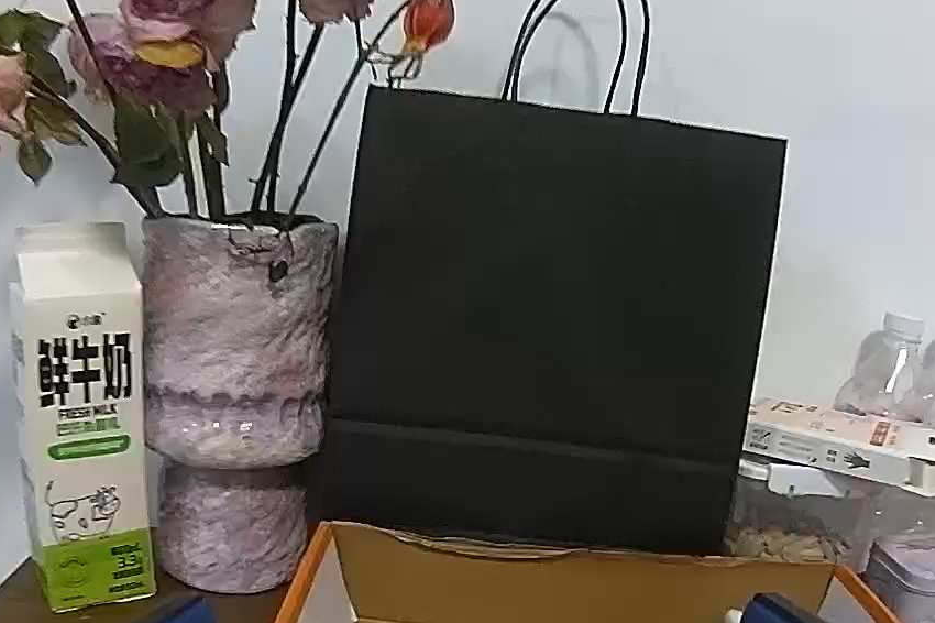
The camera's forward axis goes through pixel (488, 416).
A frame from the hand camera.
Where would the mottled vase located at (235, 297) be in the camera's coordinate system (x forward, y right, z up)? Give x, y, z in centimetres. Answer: (45.2, -13.9, 5.7)
